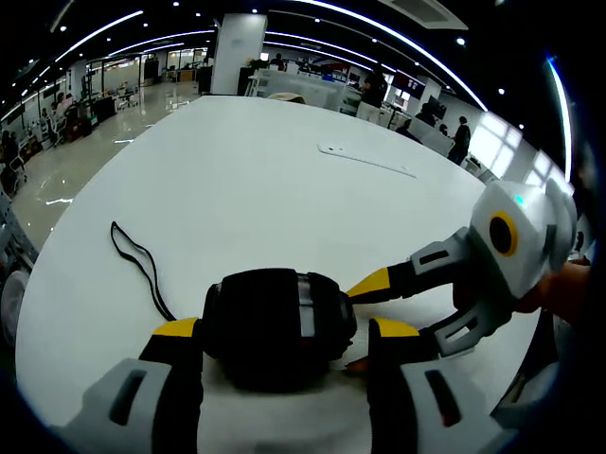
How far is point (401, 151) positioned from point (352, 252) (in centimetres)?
62.4

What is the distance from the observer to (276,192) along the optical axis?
27.3cm

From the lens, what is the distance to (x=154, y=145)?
1.032 feet

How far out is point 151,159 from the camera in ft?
0.908

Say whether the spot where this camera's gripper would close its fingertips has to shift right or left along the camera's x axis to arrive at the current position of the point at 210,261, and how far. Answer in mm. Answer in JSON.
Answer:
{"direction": "left", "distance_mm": 82}

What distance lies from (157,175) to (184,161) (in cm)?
5.5

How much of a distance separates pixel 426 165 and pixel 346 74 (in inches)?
221.01

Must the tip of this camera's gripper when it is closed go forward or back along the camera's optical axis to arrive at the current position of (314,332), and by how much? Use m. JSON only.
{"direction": "back", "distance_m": 0.040}

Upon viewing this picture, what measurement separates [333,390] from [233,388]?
7.7 centimetres

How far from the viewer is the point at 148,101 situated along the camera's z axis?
2979 mm

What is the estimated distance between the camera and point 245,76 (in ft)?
11.321

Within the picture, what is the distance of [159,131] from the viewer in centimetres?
36.5

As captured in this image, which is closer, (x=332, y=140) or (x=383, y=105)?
(x=332, y=140)

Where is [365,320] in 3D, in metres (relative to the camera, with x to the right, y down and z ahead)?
(0.068, 0.084, 0.167)

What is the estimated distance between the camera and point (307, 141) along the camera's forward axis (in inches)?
17.47

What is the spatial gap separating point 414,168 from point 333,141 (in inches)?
11.23

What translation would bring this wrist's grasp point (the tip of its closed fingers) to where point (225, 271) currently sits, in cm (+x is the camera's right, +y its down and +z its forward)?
(-6.6, -2.1, 5.9)

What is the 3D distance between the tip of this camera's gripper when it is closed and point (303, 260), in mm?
92

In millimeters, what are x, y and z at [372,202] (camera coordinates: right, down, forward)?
(131, -46, 312)

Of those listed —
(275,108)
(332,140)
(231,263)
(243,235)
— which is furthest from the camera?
(275,108)

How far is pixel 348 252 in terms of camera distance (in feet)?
0.735

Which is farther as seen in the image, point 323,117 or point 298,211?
point 323,117

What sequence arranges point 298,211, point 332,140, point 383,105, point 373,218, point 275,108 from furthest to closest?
point 383,105
point 275,108
point 332,140
point 373,218
point 298,211

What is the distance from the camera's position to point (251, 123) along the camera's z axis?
1.551 feet

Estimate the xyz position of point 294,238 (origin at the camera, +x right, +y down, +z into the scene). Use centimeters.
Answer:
(0.1, 0.9, 22.0)

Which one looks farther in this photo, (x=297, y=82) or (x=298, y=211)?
(x=297, y=82)

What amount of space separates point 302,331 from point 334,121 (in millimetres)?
786
